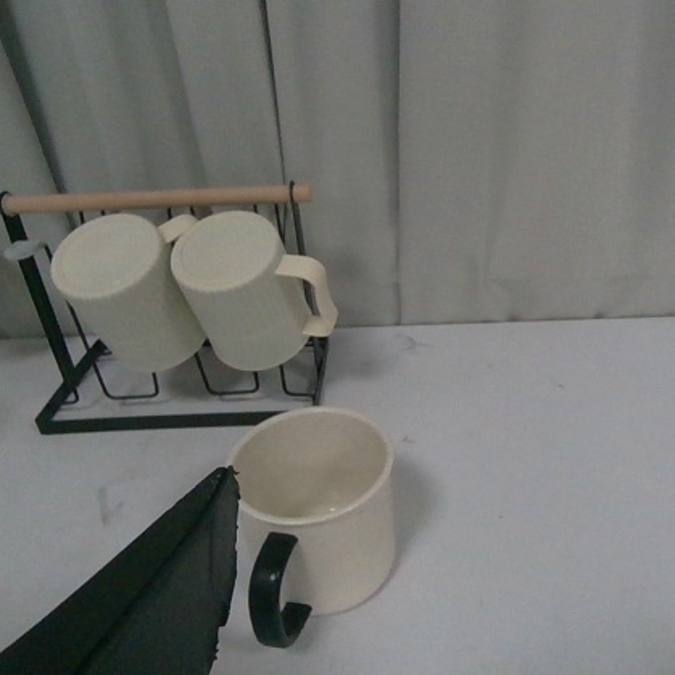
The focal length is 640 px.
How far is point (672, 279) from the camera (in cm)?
61.8
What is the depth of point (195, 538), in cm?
8.3
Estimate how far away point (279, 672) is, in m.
0.342
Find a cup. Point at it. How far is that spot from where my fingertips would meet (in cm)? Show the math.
Where the fingertips would meet: at (473, 471), depth ≈ 10.0 cm
Cup: at (313, 467), depth ≈ 42.2 cm
Ahead = object depth − fingertip depth = 42.2 − 10.0 = 32.2 cm
Right of the fingertips ≈ -8.0 cm
Down from the fingertips ≈ 7.0 cm
Total distance = √(ahead² + right² + down²) = √(32.2² + (-8.0)² + 7.0²) = 33.9 cm
